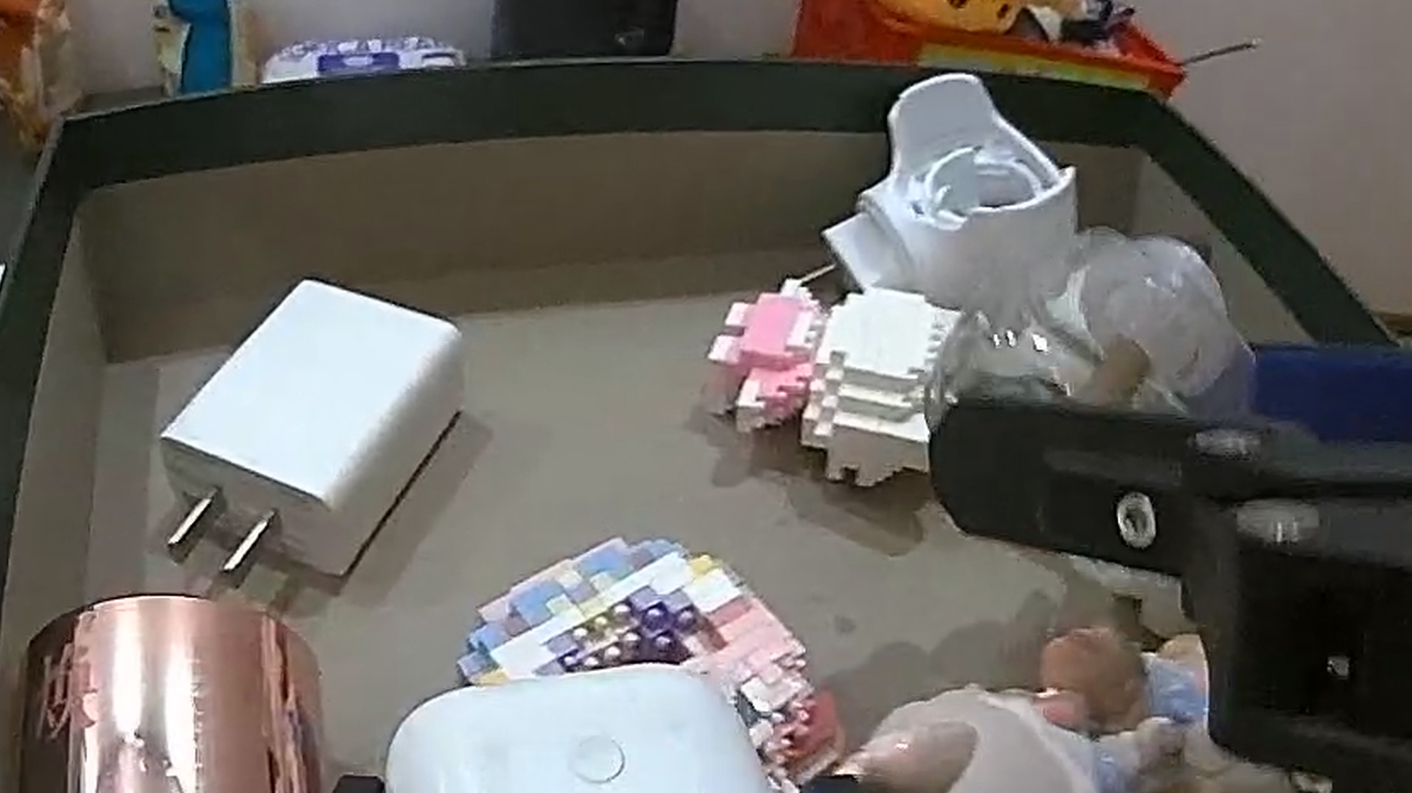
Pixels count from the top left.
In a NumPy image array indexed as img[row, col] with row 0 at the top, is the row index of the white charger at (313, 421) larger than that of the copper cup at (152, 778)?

no

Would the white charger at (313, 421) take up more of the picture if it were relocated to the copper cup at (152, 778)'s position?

yes

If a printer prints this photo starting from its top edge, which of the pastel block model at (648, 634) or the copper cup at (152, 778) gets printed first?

the pastel block model

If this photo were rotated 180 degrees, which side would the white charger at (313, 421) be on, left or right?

right

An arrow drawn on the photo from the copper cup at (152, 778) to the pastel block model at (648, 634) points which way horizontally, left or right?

right

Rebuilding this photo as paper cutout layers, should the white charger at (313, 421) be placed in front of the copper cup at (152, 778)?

no

